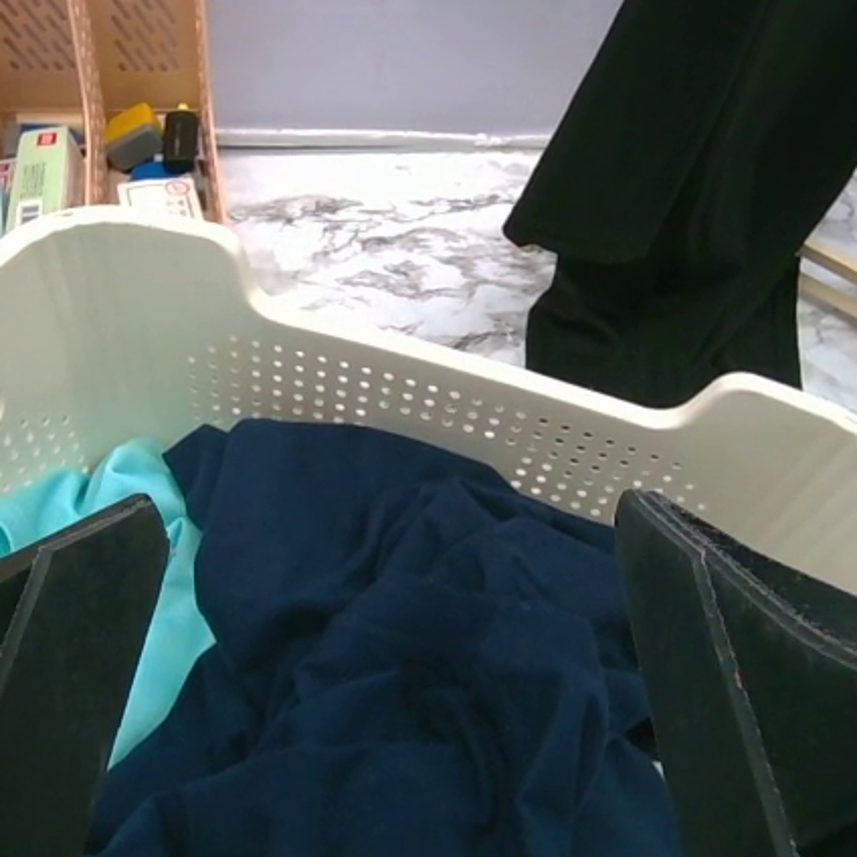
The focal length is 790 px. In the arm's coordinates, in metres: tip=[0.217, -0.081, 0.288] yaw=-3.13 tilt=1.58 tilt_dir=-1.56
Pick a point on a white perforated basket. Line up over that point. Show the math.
White perforated basket: at (104, 328)
Where the gripper would land: (343, 740)
Offset right in the picture ≈ -0.114 m
Offset up in the picture ≈ 0.170 m
Picture right, in the arm's axes = (cos(yaw), sin(yaw)) = (cos(-3.13), sin(-3.13)) = (-1.000, -0.012)
Picture up, in the arm's axes = (-sin(yaw), cos(yaw)) = (0.012, -1.000)
Move = offset right × picture right + offset up × picture up = -0.114 × (-1.000, -0.012) + 0.170 × (0.012, -1.000) = (0.116, -0.169) m
New position = tip + move = (0.217, -0.081) + (0.116, -0.169) = (0.333, -0.250) m
Distance to move = √(0.116² + (-0.169)²) = 0.205 m
Lined up before moving (within 0.02 m)? 0.205 ≥ 0.02, so no
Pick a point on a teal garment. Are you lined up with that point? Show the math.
Teal garment: at (53, 502)
Where the gripper would land: (343, 740)
Offset right in the picture ≈ -0.133 m
Offset up in the picture ≈ 0.118 m
Picture right, in the arm's axes = (cos(yaw), sin(yaw)) = (cos(-3.13), sin(-3.13)) = (-1.000, -0.012)
Picture up, in the arm's axes = (-sin(yaw), cos(yaw)) = (0.012, -1.000)
Move = offset right × picture right + offset up × picture up = -0.133 × (-1.000, -0.012) + 0.118 × (0.012, -1.000) = (0.134, -0.116) m
New position = tip + move = (0.217, -0.081) + (0.134, -0.116) = (0.351, -0.197) m
Distance to move = √(0.134² + (-0.116)²) = 0.177 m
Lined up (within 0.02 m)? 0.177 ≥ 0.02, so no
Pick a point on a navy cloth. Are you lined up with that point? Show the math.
Navy cloth: at (413, 708)
Where the gripper would land: (343, 740)
Offset right in the picture ≈ 0.024 m
Offset up in the picture ≈ 0.017 m
Picture right, in the arm's axes = (cos(yaw), sin(yaw)) = (cos(-3.13), sin(-3.13)) = (-1.000, -0.012)
Picture up, in the arm's axes = (-sin(yaw), cos(yaw)) = (0.012, -1.000)
Move = offset right × picture right + offset up × picture up = 0.024 × (-1.000, -0.012) + 0.017 × (0.012, -1.000) = (-0.024, -0.017) m
New position = tip + move = (0.217, -0.081) + (-0.024, -0.017) = (0.193, -0.098) m
Distance to move = √((-0.024)² + (-0.017)²) = 0.029 m
Lined up (within 0.02 m)? 0.029 ≥ 0.02, so no
